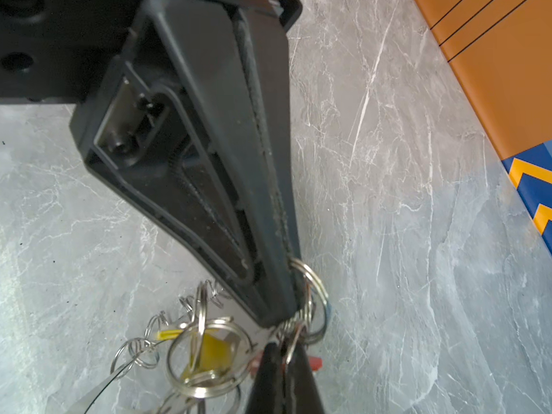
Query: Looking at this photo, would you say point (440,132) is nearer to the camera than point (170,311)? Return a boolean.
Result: false
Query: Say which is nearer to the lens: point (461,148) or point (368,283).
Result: Point (368,283) is closest.
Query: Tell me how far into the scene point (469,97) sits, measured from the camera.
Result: Close to 0.590 m.
